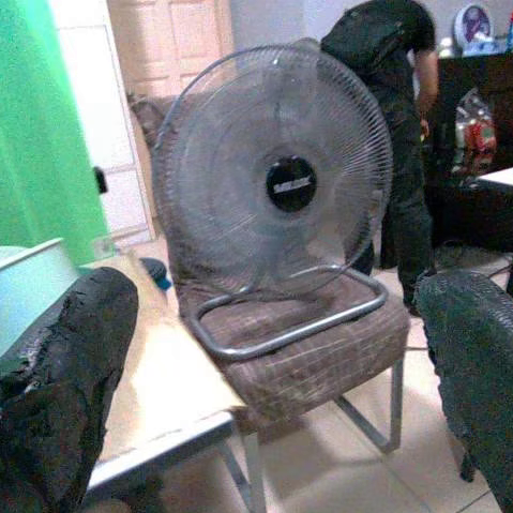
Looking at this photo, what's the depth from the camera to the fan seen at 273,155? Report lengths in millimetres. ~697 mm
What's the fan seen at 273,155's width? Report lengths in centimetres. ~41.1 cm
